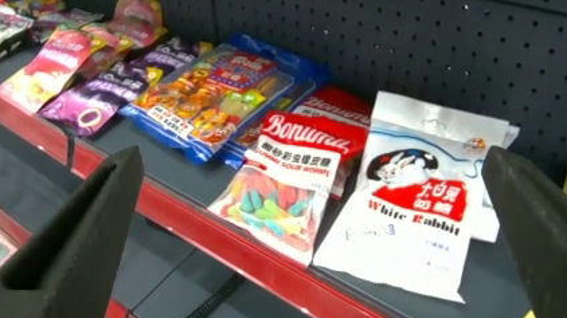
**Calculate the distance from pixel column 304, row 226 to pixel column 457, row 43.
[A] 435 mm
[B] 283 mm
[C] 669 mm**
B

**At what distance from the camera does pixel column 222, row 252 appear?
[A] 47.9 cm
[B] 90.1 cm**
A

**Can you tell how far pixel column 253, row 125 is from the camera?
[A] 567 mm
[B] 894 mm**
A

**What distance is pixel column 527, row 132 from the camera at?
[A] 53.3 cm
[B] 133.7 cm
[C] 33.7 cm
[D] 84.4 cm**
A

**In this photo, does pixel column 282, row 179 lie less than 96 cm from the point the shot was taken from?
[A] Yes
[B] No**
A

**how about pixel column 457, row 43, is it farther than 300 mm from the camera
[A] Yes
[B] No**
A

